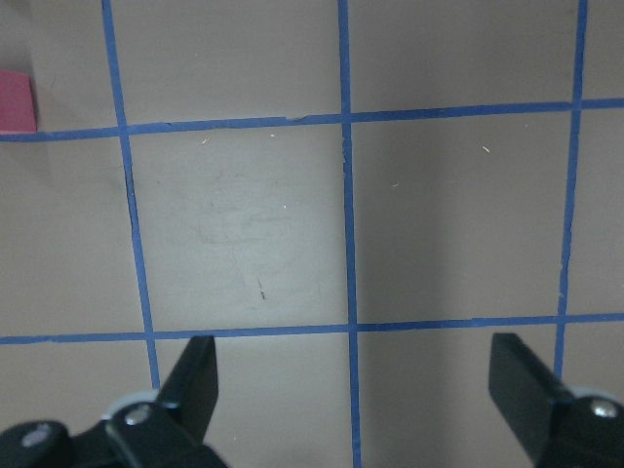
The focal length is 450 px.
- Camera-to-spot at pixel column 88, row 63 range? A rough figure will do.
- Approx. 471 mm.
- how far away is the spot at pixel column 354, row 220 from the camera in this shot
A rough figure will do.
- Approx. 495 mm.
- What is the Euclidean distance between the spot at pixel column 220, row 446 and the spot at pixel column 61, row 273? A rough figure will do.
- Approx. 272 mm.
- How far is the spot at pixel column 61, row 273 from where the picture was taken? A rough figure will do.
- Approx. 509 mm.
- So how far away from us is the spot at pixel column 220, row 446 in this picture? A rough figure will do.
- Approx. 538 mm.
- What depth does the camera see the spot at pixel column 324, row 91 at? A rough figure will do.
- Approx. 473 mm.
